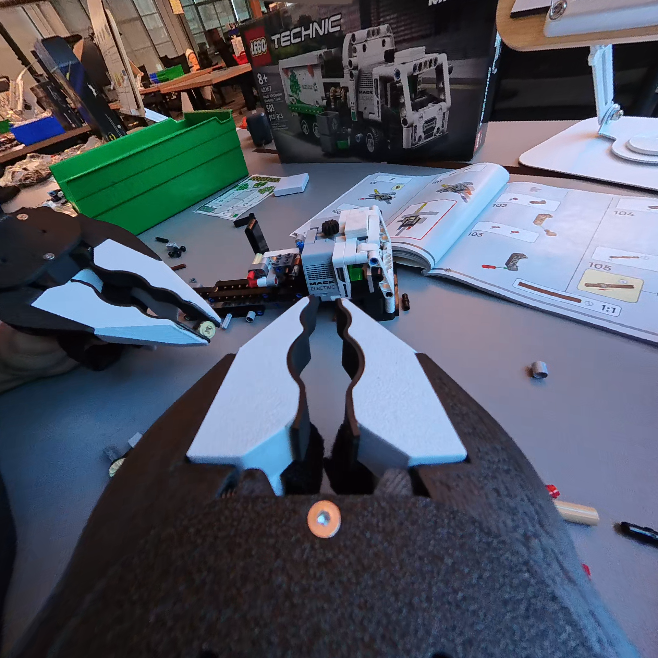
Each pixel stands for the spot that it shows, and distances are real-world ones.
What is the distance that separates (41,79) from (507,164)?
9.799ft

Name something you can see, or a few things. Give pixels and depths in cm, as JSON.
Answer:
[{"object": "tan pin", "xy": [576, 512], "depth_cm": 12.2}, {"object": "half-built white truck", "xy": [341, 263], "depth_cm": 19.0}, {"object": "grey bush", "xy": [539, 370], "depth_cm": 16.6}, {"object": "green bin", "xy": [153, 174], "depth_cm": 43.4}]

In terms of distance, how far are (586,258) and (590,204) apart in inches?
3.43

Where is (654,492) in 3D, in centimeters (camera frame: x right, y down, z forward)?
(14.8, 7.5, 12.6)

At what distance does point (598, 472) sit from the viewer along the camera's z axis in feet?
0.442

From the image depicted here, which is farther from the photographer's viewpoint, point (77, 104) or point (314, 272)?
point (77, 104)

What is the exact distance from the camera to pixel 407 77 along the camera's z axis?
351 mm

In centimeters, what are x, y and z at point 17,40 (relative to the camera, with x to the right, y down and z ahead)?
(-473.8, -439.3, 420.6)

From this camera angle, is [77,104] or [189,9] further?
[189,9]

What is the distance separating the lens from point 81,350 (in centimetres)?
19.8

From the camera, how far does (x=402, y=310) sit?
0.757 feet

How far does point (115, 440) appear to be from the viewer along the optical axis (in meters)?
0.206

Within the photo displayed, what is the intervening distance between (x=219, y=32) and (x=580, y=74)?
6.737m

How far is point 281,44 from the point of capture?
1.313 ft

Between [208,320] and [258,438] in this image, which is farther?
[208,320]

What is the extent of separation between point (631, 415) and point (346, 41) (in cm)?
48.9

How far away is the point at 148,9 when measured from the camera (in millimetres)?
4924

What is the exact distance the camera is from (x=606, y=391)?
15.7cm
